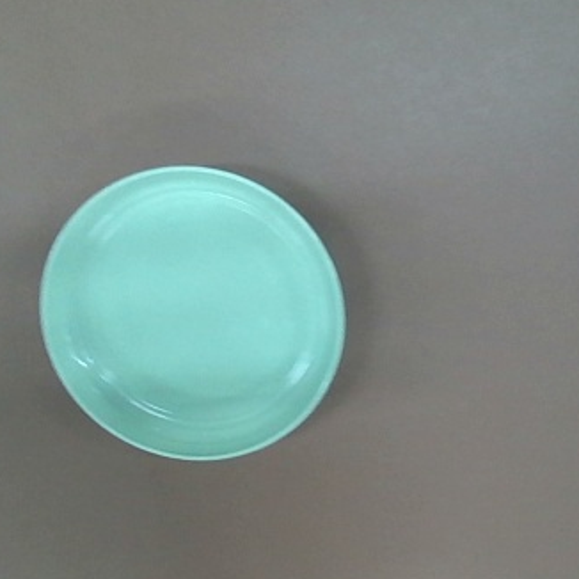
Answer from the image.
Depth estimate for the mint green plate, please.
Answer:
About 47.0 cm
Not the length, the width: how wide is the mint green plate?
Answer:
About 19.7 cm
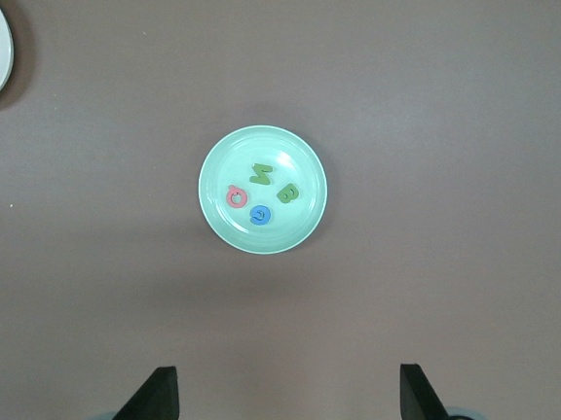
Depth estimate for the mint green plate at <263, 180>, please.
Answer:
About 59.9 cm
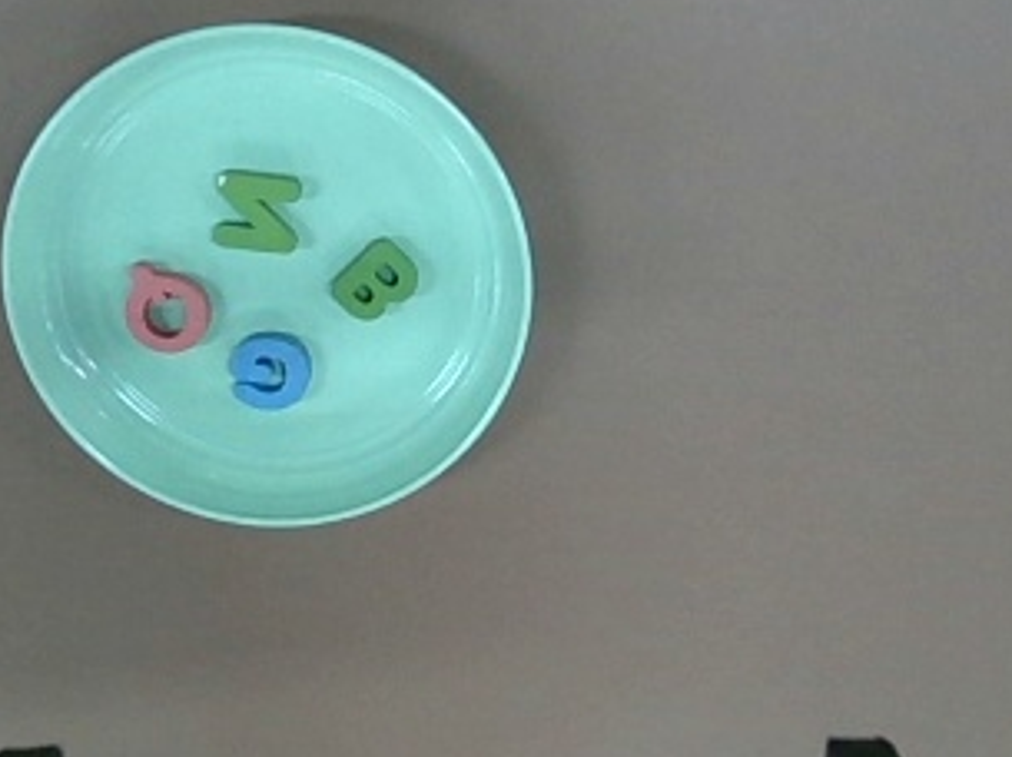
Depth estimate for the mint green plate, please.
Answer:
About 51.7 cm
